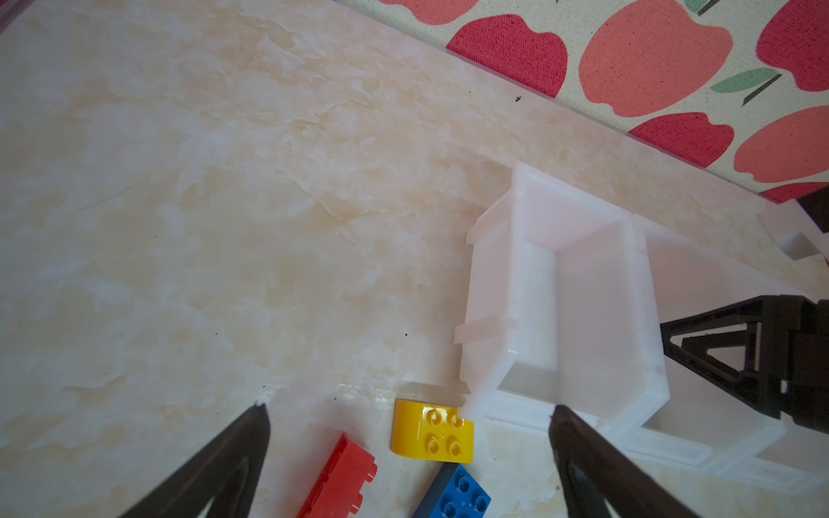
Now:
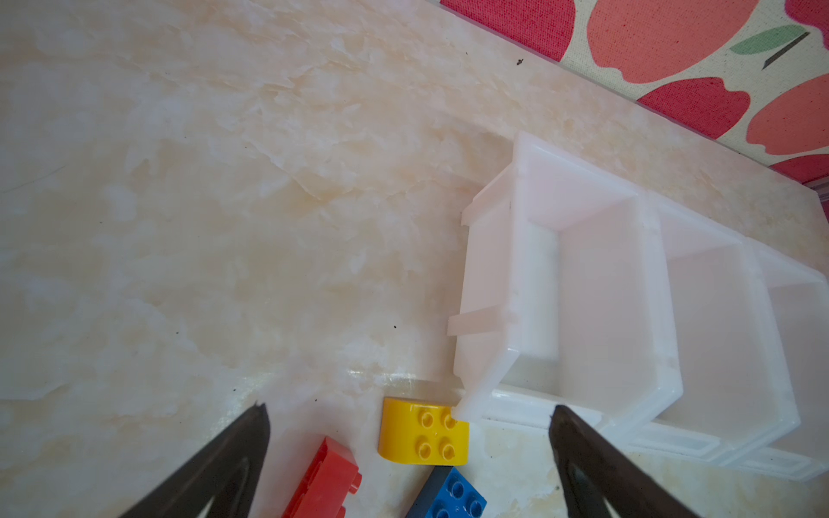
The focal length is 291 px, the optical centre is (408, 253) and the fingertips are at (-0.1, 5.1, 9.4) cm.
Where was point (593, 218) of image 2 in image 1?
[586, 239]
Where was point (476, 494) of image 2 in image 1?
[481, 491]
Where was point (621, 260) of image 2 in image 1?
[612, 277]
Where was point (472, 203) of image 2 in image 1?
[475, 224]
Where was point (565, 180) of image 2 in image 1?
[559, 204]
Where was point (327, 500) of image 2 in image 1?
[346, 488]
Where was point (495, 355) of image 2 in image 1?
[496, 357]
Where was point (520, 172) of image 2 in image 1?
[517, 197]
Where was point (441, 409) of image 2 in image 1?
[448, 410]
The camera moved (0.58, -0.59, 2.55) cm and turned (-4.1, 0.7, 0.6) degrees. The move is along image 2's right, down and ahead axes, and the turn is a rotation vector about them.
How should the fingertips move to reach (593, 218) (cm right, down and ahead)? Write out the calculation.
Match in image 1: (586, 239)
Lens distortion: small
Without the rotation = (586, 239) rotated by (4.1, -0.7, -0.6) degrees = (582, 216)
Parallax in x = 582 - 593 = -11 px
Pixels from centre = 582 - 408 = 174 px
Depth = (focal length × move right - pixels from centre × move ahead) / parallax = (291 × 0.58 - 174 × 2.55) / (-11) = (168.78 - 443.7) / (-11) = -274.92 / (-11) = 25.0 cm
Right of the camera ≈ 16.0 cm
Down from the camera ≈ -2.8 cm
From the fingertips = (right, down, depth) - fingertips = (16.0, -2.8, 25.0) - (-0.1, 5.1, 9.4) = (16.1, -7.9, 15.6) cm
Between the fingers? no
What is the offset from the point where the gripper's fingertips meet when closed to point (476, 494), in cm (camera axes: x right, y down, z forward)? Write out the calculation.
Match in image 1: (481, 491)
Lens distortion: small
Without the rotation = (481, 491) rotated by (4.1, -0.7, -0.6) degrees = (476, 457)
Parallax in y = 457 - 494 = -37 px
Pixels from centre = 457 - 253 = 204 px
Depth = (focal length × move down - pixels from centre × move ahead) / parallax = (291 × (-0.59) - 204 × 2.55) / (-37) = (-171.69 - 520.2) / (-37) = -691.89 / (-37) = 18.7 cm
Right of the camera ≈ 4.4 cm
Down from the camera ≈ 14.6 cm
From the fingertips = (right, down, depth) - fingertips = (4.4, 14.6, 18.7) - (-0.1, 5.1, 9.4) = (4.5, 9.5, 9.3) cm
Between the fingers? no
